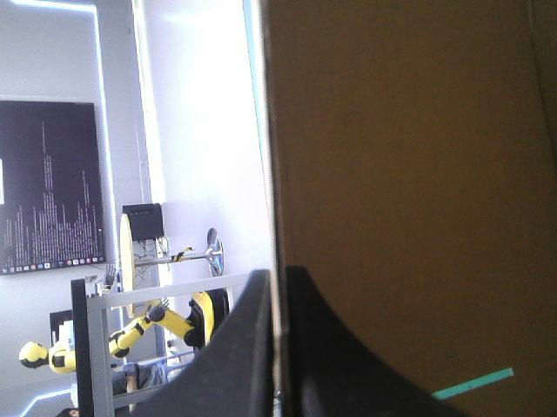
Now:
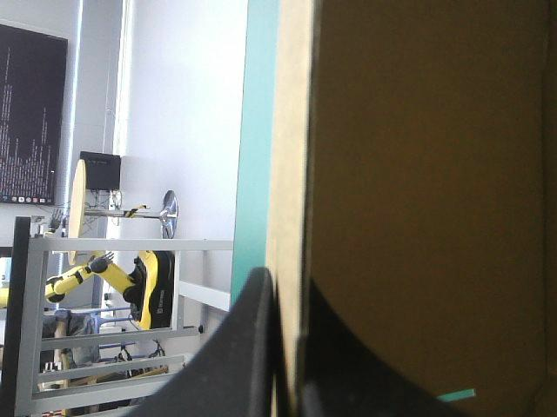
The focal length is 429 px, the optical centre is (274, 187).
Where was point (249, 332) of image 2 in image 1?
on the gripper
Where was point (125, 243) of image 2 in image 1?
[178, 288]
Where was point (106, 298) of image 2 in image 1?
[169, 345]
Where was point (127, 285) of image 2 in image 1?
[186, 329]
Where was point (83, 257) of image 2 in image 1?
[140, 308]
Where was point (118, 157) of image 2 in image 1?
[158, 205]
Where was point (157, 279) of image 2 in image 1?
[213, 318]
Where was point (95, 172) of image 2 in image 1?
[139, 223]
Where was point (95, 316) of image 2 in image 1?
[161, 365]
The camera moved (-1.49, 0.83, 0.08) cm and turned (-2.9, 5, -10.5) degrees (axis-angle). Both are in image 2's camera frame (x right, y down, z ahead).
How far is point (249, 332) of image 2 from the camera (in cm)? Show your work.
Same point in image 1: it moves with the camera, so can't triangulate
Estimated depth ≈ 8.4 cm
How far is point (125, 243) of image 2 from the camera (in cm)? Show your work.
Same point in image 1: (178, 288)
Lens distortion: small
Without the rotation = (178, 288) rotated by (2.9, -5, 10.5) degrees = (124, 245)
Disparity in y = 245 - 243 = 2 px, too small to triangulate
Estimated depth ≈ 192.5 cm
